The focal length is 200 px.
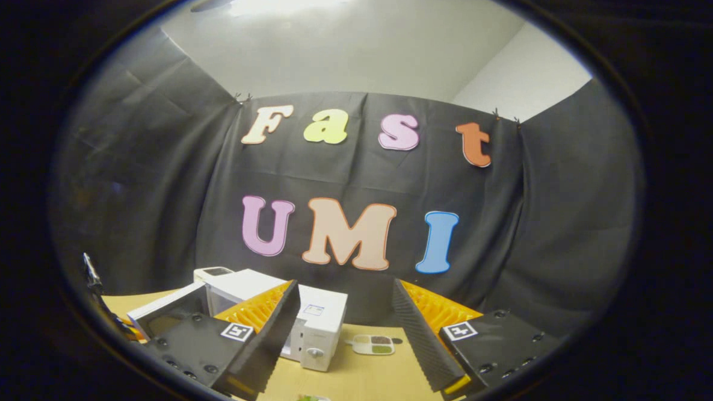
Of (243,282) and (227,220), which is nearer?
(243,282)

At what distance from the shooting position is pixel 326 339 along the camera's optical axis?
1.089 feet

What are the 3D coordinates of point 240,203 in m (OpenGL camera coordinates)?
(-0.570, -0.015, -0.831)

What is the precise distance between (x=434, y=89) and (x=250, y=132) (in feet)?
6.776

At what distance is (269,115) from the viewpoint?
3.140 feet

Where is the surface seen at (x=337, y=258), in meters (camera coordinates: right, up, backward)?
(-0.076, -0.272, -0.767)

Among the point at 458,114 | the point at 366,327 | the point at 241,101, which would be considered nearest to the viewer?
the point at 366,327

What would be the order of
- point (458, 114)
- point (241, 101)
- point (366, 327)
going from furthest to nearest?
point (241, 101), point (458, 114), point (366, 327)

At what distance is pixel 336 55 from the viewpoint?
1.334 m

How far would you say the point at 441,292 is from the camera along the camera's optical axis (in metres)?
0.702

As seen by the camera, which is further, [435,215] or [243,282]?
[435,215]

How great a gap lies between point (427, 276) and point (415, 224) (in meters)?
0.263

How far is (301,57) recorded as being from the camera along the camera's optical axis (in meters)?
1.284

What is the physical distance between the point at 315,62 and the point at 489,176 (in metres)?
1.812

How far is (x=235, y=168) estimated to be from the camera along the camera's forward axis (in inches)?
34.49

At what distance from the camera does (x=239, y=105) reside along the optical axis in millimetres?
1035

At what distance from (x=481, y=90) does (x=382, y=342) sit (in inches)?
89.62

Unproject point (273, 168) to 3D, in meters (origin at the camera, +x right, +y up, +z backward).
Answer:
(-0.405, 0.179, -0.868)

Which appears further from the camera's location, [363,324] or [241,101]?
[241,101]

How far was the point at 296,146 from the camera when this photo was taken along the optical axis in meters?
0.893

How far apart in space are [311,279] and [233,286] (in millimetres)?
378

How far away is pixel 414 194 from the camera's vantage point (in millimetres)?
803

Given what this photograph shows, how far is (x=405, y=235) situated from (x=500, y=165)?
0.647 m
